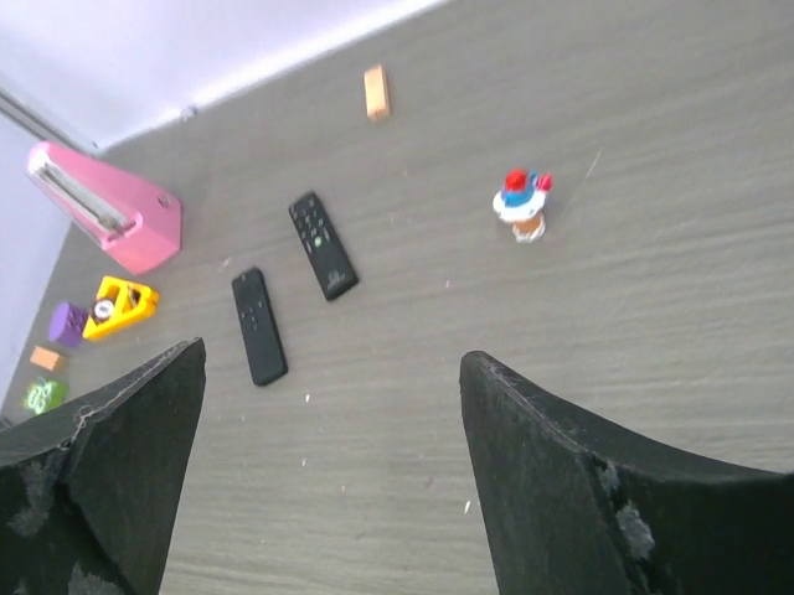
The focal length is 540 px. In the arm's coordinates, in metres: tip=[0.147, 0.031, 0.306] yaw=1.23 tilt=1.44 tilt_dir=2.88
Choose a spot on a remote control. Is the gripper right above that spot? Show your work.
Remote control: pixel (320, 242)
Where the gripper would land: (567, 511)
Error right in the picture: about -0.197 m
Error up in the picture: about 0.291 m
Picture right, in the arm's axes = (cos(yaw), sin(yaw)) = (cos(1.23), sin(1.23)) = (0.334, 0.942)
Picture up, in the arm's axes = (-sin(yaw), cos(yaw)) = (-0.942, 0.334)
Move = error right * picture right + error up * picture up = -0.197 * (0.334, 0.942) + 0.291 * (-0.942, 0.334) = (-0.340, -0.088) m
New position = tip + move = (0.147, 0.031) + (-0.340, -0.088) = (-0.193, -0.057) m
Distance to move = sqrt((-0.340)^2 + (-0.088)^2) = 0.351 m
Lined up (within 0.02 m)? 0.351 >= 0.02, so no
